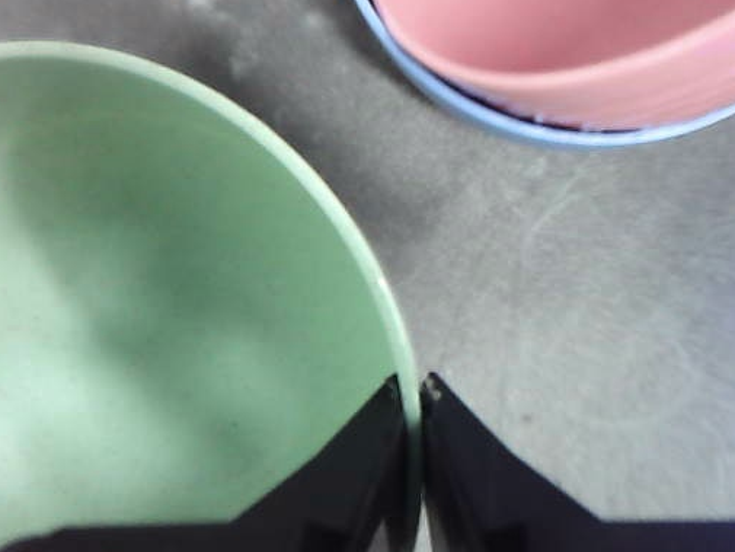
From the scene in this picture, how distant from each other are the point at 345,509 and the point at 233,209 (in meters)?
0.083

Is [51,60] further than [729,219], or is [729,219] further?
[729,219]

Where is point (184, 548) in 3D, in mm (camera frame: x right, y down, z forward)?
(-15, 23, 57)

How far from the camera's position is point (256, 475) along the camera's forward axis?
163 millimetres

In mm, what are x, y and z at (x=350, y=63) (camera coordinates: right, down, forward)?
(-7, -83, 257)

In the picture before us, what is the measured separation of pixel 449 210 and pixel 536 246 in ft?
0.117

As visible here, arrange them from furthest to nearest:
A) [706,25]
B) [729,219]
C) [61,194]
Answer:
[729,219] → [61,194] → [706,25]

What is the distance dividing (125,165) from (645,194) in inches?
7.14

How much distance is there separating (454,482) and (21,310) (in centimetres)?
12.1

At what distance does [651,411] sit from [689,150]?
98mm

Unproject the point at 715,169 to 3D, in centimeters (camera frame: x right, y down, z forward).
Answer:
(12.9, -4.0, 23.8)

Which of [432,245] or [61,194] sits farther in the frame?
[432,245]

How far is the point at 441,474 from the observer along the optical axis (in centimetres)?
9.8

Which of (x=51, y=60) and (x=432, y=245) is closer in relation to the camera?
(x=51, y=60)

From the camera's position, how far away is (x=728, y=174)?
0.237 metres

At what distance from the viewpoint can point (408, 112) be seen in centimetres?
25.3

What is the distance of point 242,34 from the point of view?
0.863 ft

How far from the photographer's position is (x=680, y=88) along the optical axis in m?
0.129

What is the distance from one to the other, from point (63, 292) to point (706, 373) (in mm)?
209

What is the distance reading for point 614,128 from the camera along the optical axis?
161mm

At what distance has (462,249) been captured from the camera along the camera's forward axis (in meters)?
0.247

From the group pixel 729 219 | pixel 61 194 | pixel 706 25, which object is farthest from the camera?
pixel 729 219

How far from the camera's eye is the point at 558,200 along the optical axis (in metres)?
0.244
